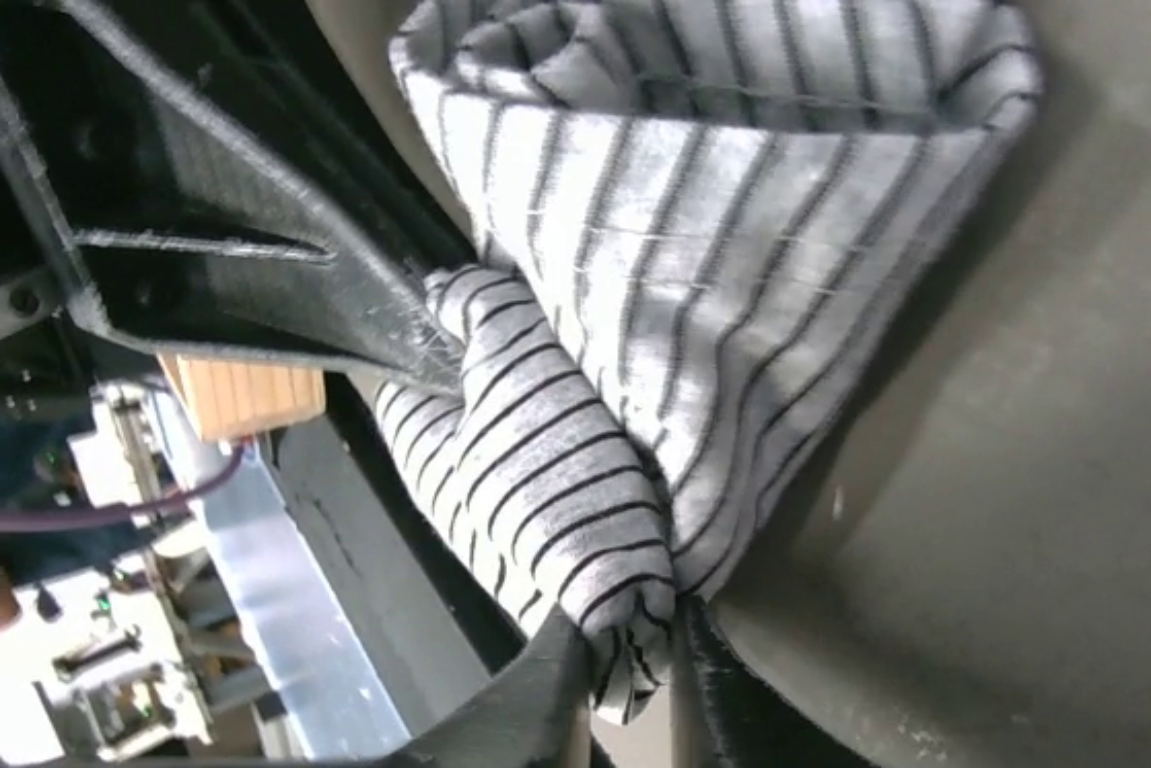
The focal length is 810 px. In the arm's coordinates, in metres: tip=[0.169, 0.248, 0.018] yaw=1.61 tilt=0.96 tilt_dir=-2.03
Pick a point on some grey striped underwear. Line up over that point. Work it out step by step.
Grey striped underwear: at (711, 188)
Going straight down, the gripper lands at: (688, 586)
Gap right in the picture ≈ 0.039 m
Gap up in the picture ≈ 0.078 m
Picture right, in the arm's axes = (cos(yaw), sin(yaw)) = (cos(1.61), sin(1.61)) = (-0.039, 0.999)
Picture up, in the arm's axes = (-sin(yaw), cos(yaw)) = (-0.999, -0.039)
Move = gap right × picture right + gap up × picture up = 0.039 × (-0.039, 0.999) + 0.078 × (-0.999, -0.039) = (-0.079, 0.036) m
Goal = tip + move = (0.169, 0.248) + (-0.079, 0.036) = (0.090, 0.284) m
Length of the move = √((-0.079)² + 0.036²) = 0.087 m
Lined up already (within 0.02 m)? 0.087 ≥ 0.02, so no
